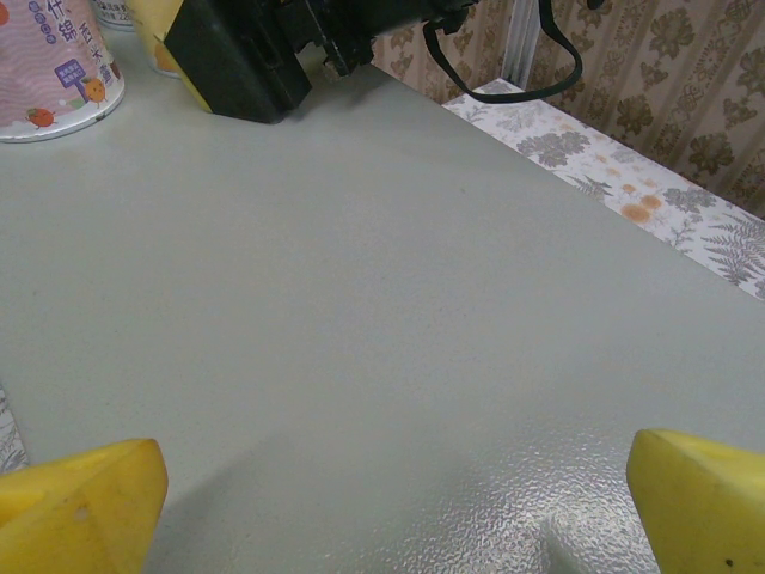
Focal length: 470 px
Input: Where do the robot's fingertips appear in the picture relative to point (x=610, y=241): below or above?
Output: below
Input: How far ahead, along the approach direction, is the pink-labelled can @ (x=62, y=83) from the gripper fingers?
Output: about 15.8 centimeters
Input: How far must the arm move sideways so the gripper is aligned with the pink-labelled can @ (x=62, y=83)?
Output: left 14.9 centimeters
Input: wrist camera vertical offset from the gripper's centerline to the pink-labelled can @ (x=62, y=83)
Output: up 6.4 centimeters
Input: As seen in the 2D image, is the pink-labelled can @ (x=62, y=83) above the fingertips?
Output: yes
